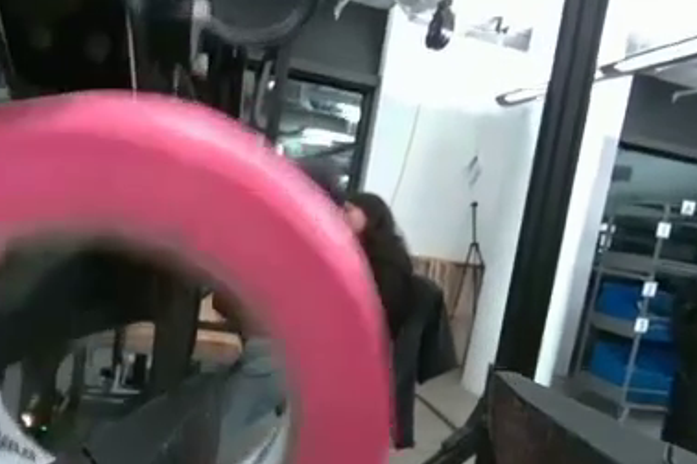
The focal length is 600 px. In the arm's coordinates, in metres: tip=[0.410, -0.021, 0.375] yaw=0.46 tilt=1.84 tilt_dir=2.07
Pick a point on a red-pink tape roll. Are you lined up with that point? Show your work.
Red-pink tape roll: at (139, 170)
Going straight down, the gripper lands at: (359, 397)
Error right in the image: about -0.043 m
Error up in the image: about -0.004 m
Image right, in the arm's axes = (cos(yaw), sin(yaw)) = (cos(0.46), sin(0.46)) = (0.896, 0.444)
Image up, in the arm's axes = (-sin(yaw), cos(yaw)) = (-0.444, 0.896)
Move = error right * image right + error up * image up = -0.043 * (0.896, 0.444) + (-0.004) * (-0.444, 0.896) = (-0.037, -0.023) m
Goal = tip + move = (0.410, -0.021) + (-0.037, -0.023) = (0.373, -0.044) m
Length of the move = sqrt((-0.037)^2 + (-0.023)^2) = 0.044 m
Lined up (within 0.02 m)? 0.044 >= 0.02, so no
